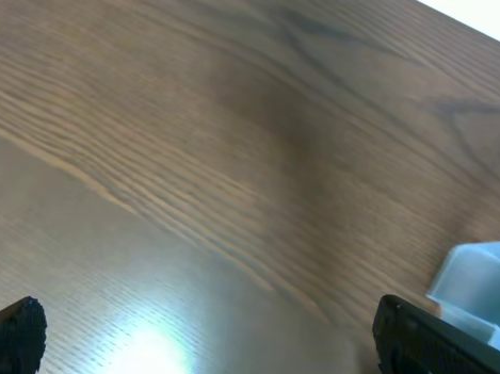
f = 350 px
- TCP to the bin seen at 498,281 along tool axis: 19.2 centimeters.
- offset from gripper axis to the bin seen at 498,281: 29.0 centimeters right / 15.3 centimeters down.
